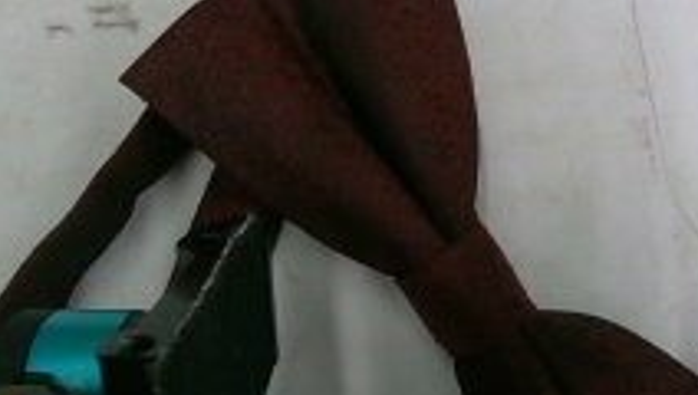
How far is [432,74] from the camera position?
0.375 feet

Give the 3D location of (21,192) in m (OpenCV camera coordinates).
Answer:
(-0.055, -0.001, 0.128)

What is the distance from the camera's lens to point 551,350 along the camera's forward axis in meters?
0.107

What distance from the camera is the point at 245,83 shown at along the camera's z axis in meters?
0.112

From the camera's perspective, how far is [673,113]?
138mm

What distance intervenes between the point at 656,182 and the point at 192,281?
0.095 meters

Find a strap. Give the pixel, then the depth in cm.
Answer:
[74, 235], 12.2 cm

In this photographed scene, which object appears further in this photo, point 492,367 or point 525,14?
point 525,14

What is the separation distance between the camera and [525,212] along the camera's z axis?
13.1 cm

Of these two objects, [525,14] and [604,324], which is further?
[525,14]

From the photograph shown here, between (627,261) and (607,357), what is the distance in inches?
1.07

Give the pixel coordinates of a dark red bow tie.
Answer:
(380, 87)

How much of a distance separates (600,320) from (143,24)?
97mm

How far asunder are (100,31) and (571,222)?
3.67 inches

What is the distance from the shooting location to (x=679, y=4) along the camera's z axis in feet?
0.472

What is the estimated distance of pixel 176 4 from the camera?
5.41 inches

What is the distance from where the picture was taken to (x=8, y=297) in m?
0.119

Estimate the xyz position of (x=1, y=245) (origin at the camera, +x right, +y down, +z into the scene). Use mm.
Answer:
(-58, 8, 125)
